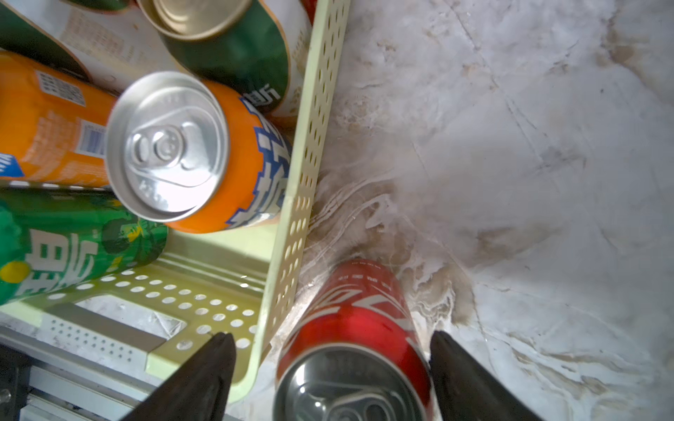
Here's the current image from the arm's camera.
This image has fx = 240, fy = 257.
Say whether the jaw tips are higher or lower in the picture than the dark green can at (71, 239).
Lower
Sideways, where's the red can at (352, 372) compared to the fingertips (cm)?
Right 0.6 centimeters
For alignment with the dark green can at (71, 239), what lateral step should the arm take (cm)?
Left 16.3 centimeters
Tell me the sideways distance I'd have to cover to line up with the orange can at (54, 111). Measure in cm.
Left 15.0 centimeters
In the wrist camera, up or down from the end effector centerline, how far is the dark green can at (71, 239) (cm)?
Up 0.7 centimeters
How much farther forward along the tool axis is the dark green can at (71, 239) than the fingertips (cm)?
5.9 centimeters
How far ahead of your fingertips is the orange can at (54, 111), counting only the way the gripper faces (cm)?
7.1 centimeters
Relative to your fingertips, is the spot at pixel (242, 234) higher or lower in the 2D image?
Higher
